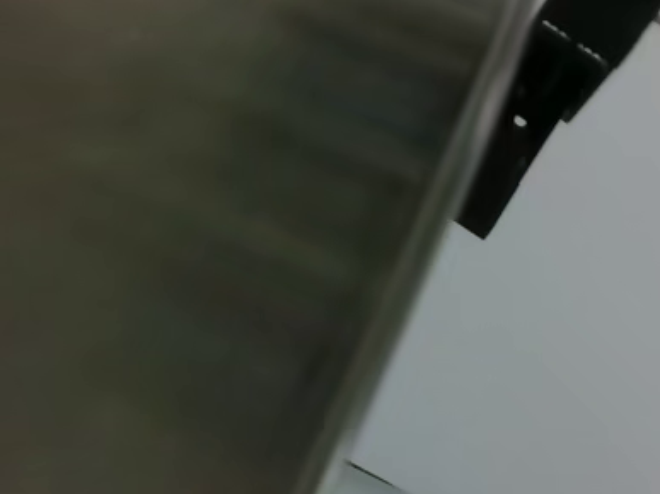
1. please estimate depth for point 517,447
It's about 80.1 cm away.
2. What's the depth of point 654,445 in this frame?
Roughly 77.7 cm from the viewpoint.
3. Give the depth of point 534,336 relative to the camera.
Depth: 77.3 cm.
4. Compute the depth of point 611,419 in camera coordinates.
Point 611,419 sits about 77.9 cm away.
